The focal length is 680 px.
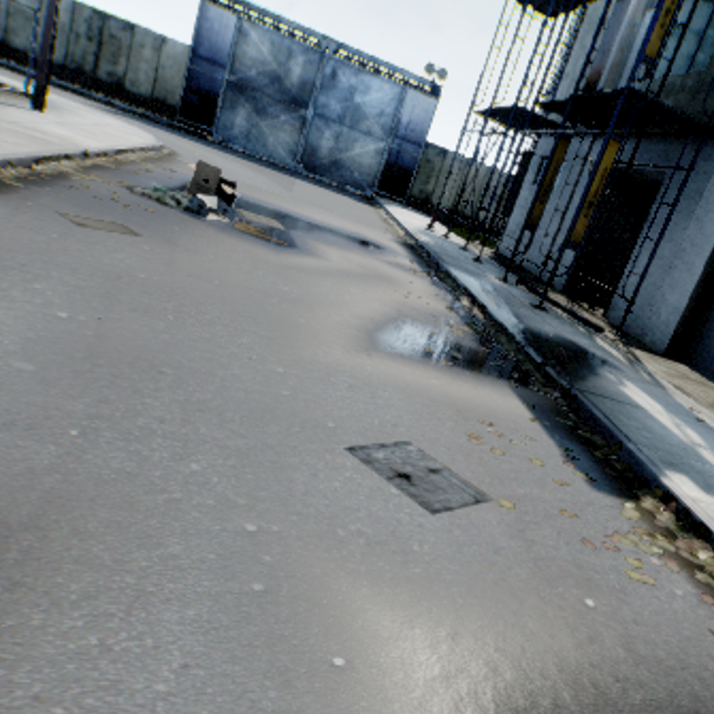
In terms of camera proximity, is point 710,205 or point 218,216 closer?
point 218,216

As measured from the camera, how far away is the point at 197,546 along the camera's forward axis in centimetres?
337

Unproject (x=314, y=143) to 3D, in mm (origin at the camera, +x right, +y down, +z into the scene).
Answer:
(-1823, -10510, 36094)

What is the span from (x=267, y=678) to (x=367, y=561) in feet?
3.53

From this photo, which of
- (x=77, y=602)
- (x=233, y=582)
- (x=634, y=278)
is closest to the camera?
(x=77, y=602)

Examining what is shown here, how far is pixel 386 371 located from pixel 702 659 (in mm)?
4285

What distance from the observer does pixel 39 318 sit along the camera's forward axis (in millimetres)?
5658

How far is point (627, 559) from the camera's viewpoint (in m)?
4.50

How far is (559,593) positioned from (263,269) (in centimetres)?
725

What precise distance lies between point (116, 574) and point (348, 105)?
1383 inches

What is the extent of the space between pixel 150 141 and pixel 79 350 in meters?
17.0

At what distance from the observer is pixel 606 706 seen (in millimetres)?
2963

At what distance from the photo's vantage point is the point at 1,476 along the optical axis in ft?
11.5

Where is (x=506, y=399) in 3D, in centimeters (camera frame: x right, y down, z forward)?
(173, 50, 762)

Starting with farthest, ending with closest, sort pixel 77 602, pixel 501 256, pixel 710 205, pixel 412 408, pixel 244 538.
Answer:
1. pixel 501 256
2. pixel 710 205
3. pixel 412 408
4. pixel 244 538
5. pixel 77 602

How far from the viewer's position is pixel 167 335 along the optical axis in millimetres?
6176

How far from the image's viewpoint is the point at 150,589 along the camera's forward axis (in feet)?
9.81

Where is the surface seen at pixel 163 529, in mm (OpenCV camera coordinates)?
(-912, 851, 3430)

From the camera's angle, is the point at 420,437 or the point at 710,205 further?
the point at 710,205

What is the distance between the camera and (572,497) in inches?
211

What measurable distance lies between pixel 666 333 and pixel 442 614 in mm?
13229

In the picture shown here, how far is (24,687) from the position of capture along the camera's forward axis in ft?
7.77

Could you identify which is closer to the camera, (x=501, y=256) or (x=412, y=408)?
(x=412, y=408)
